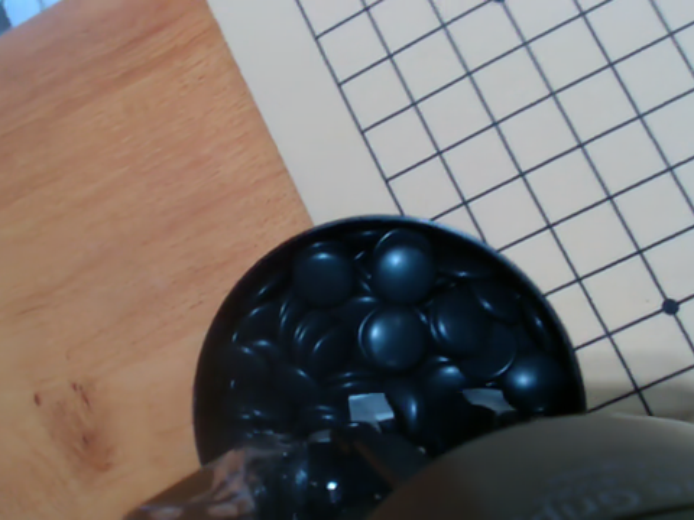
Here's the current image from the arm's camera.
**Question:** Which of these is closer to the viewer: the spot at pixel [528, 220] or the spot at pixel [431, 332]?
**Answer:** the spot at pixel [431, 332]

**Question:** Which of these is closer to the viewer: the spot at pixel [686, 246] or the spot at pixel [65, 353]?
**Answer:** the spot at pixel [686, 246]

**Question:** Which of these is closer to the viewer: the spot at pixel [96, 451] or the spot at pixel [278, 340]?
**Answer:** the spot at pixel [278, 340]

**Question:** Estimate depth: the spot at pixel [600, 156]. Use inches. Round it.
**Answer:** about 10 inches

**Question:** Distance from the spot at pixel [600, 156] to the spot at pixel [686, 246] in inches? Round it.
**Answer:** about 2 inches

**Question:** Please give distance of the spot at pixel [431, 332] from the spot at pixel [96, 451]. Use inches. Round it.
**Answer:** about 6 inches

